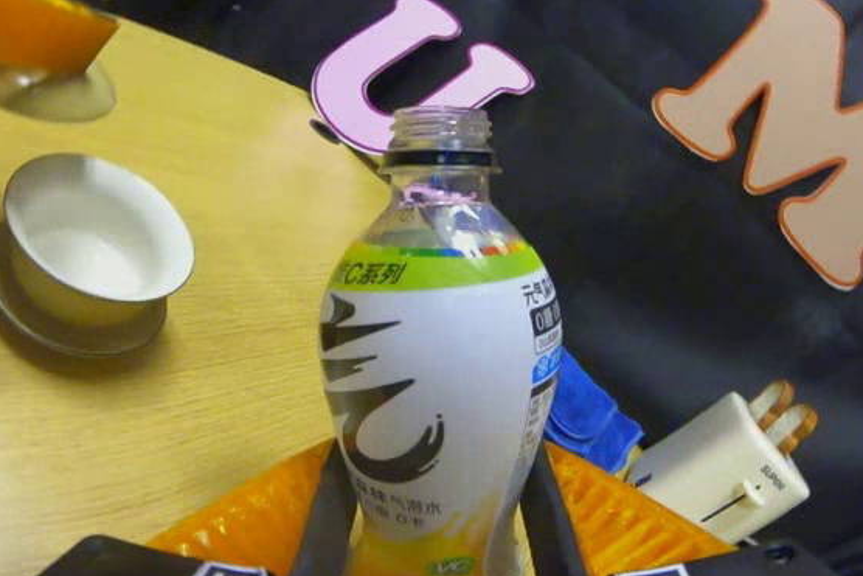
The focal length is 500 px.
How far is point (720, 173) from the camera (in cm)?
54.3
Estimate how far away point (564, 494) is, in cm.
10.0
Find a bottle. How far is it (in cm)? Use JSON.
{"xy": [440, 312], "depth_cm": 9.2}
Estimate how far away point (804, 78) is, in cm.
48.2
